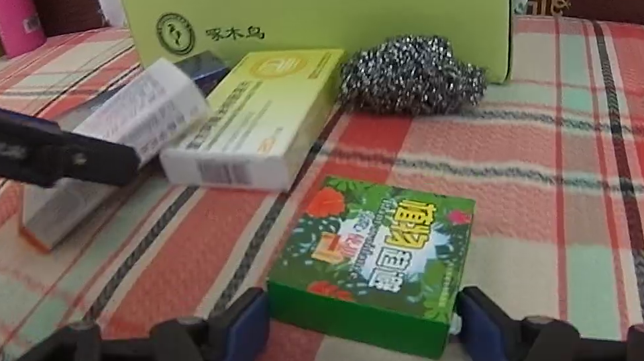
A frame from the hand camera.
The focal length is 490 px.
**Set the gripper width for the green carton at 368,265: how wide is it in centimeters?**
Best guess: 5.3 centimetres.

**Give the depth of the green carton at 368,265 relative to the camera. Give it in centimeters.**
Roughly 14.1 centimetres from the viewpoint.

